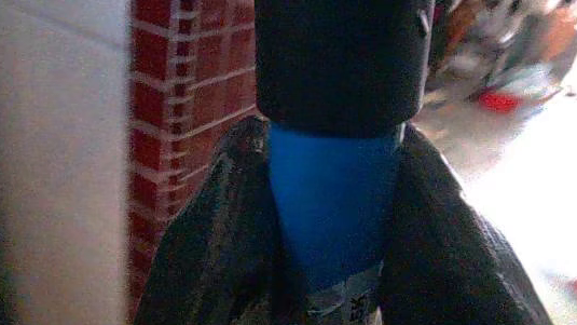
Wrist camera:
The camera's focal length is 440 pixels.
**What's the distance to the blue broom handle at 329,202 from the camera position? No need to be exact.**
~0.06m

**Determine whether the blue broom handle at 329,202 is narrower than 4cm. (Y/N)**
Y

